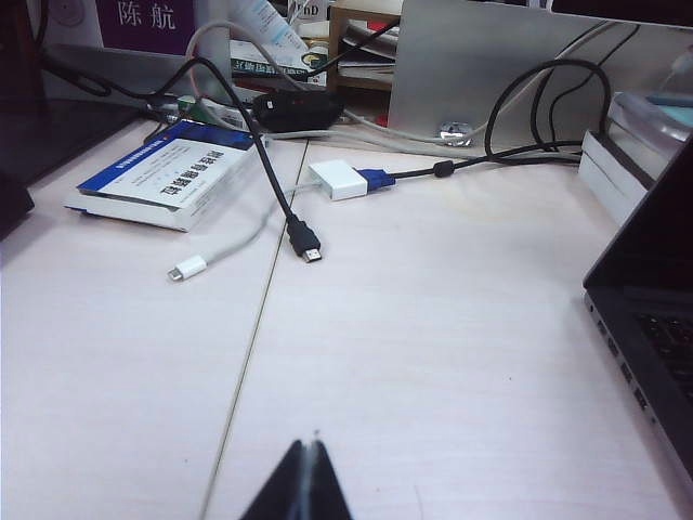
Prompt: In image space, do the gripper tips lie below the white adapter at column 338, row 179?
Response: yes

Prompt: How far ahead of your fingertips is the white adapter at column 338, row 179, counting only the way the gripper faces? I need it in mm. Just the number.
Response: 398

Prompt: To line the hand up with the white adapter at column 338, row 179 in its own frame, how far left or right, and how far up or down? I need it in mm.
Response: left 12 and down 84

